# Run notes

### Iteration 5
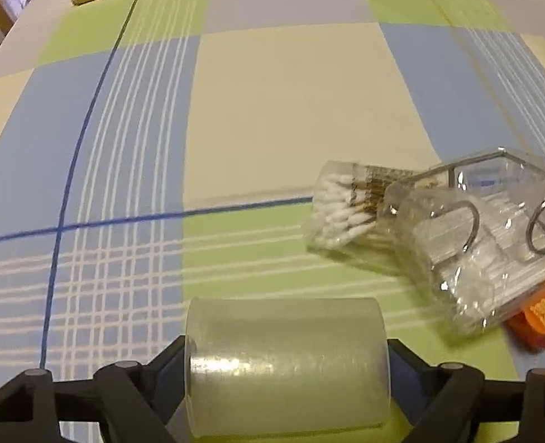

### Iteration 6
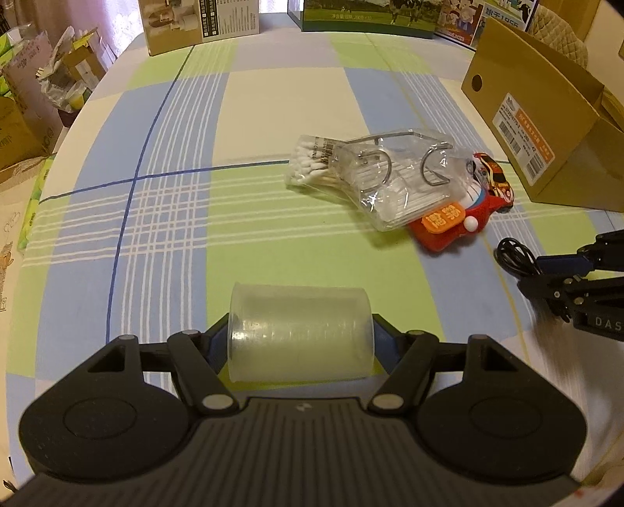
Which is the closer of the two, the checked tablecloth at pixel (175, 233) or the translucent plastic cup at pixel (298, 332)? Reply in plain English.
Between the checked tablecloth at pixel (175, 233) and the translucent plastic cup at pixel (298, 332), the one more in the foreground is the translucent plastic cup.
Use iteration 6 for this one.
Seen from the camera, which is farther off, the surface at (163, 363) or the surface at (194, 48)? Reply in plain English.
Looking at the surface at (163, 363) and the surface at (194, 48), the one further back is the surface at (194, 48).
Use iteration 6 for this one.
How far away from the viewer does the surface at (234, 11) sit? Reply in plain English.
Looking through the camera, the surface at (234, 11) is about 31.8cm away.
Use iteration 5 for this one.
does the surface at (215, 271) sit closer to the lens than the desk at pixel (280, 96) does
yes
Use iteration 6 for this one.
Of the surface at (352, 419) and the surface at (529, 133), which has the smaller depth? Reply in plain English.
Between the surface at (352, 419) and the surface at (529, 133), the one more in the foreground is the surface at (352, 419).
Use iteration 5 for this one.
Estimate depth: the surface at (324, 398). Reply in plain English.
Measured from the camera, the surface at (324, 398) is 12.2cm away.
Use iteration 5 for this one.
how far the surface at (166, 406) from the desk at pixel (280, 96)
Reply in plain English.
The vector from the surface at (166, 406) to the desk at pixel (280, 96) has a length of 20.2cm.
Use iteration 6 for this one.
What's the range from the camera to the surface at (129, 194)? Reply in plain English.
The surface at (129, 194) is at a depth of 21.0cm.
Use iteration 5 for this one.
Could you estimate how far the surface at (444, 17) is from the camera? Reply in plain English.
The z-distance from the camera to the surface at (444, 17) is 32.0cm.
